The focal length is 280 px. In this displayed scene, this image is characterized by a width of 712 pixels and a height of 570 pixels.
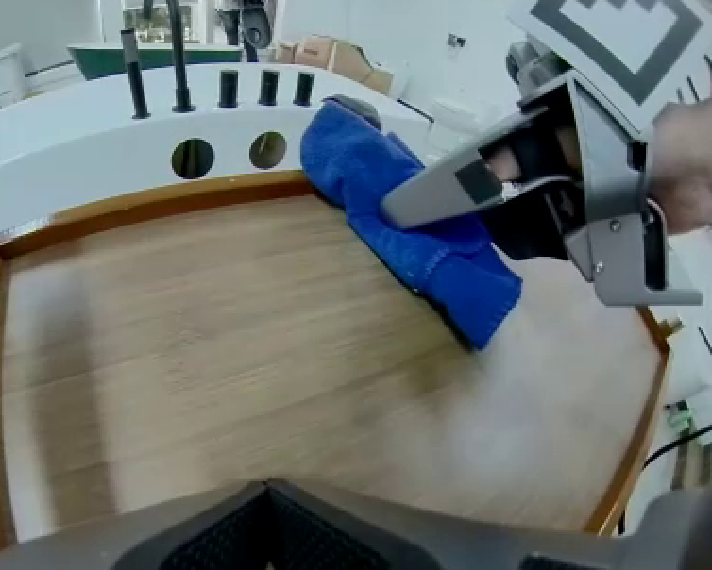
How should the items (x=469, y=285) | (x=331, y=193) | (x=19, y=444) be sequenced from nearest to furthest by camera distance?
(x=19, y=444) < (x=469, y=285) < (x=331, y=193)

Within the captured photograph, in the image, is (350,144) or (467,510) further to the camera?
(350,144)

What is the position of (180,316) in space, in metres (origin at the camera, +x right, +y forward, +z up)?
(-0.080, 0.114, -0.012)

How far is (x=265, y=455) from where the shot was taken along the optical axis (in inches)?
3.70

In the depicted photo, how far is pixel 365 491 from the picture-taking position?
0.10m

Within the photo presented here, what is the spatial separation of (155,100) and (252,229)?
694 millimetres

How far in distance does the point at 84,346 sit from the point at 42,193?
63.6cm

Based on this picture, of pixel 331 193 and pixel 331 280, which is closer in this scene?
pixel 331 280

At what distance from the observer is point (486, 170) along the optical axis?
0.440 ft

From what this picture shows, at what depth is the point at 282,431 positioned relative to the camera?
103mm

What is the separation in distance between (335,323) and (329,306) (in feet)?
0.03

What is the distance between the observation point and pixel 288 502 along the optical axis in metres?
0.08

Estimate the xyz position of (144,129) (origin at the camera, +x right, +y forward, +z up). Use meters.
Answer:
(-0.406, 0.467, 0.353)

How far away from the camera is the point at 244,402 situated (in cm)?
10.3

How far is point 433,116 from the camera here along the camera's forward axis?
270.4 cm

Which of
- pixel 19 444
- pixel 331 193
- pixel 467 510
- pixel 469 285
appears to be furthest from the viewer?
pixel 331 193

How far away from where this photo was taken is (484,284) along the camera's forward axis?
0.518ft

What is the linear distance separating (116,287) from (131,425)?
7.1 cm

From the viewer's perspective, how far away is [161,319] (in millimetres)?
109

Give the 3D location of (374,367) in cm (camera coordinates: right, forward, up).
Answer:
(1.0, 13.8, -3.9)

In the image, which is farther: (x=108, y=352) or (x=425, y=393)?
(x=425, y=393)

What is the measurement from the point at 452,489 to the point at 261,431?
94mm

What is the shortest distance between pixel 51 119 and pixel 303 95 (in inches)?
25.12
